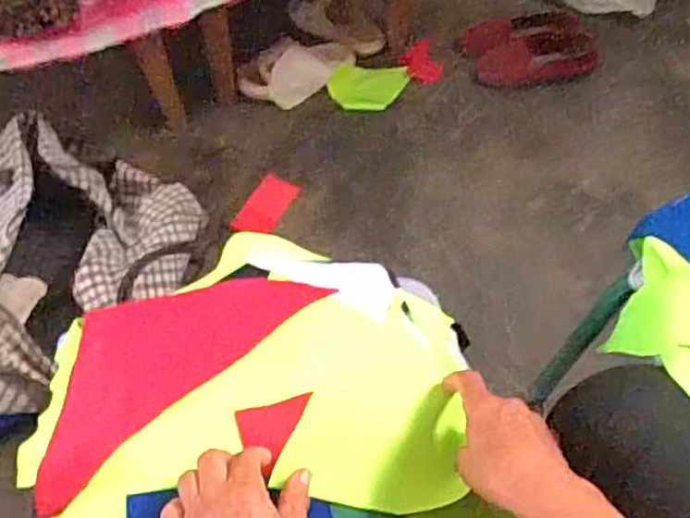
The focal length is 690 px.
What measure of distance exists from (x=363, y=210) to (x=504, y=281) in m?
0.257

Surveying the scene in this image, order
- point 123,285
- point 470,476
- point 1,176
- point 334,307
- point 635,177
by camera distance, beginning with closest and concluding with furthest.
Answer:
point 470,476
point 334,307
point 123,285
point 1,176
point 635,177

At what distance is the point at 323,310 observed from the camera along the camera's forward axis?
0.612 meters

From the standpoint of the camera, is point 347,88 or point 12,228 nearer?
point 12,228

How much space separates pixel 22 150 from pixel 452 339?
2.419 feet

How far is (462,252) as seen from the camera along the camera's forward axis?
3.624 ft

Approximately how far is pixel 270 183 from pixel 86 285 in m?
0.367

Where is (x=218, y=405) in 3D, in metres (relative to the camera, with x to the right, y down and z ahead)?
(-0.104, 0.121, 0.571)

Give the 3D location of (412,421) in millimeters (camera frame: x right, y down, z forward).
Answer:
(55, 133, 569)

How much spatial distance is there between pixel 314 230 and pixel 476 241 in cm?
26.2

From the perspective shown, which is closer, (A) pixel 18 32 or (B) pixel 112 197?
(A) pixel 18 32

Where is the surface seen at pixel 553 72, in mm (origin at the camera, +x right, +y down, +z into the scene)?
(411, -367, 1367)

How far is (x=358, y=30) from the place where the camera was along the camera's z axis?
4.492 feet

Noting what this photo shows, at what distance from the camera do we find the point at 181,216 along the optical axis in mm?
1070

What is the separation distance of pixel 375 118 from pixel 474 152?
7.48 inches

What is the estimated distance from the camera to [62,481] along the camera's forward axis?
56.5 cm

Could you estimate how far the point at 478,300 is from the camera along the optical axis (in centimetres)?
104.4

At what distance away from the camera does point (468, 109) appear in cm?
131.4

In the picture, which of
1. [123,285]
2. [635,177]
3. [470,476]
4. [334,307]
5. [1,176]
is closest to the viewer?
[470,476]

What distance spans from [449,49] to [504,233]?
1.536ft

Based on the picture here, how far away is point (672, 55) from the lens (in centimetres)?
140.5

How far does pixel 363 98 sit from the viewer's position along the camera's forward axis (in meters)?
1.272

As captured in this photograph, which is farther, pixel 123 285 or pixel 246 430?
pixel 123 285
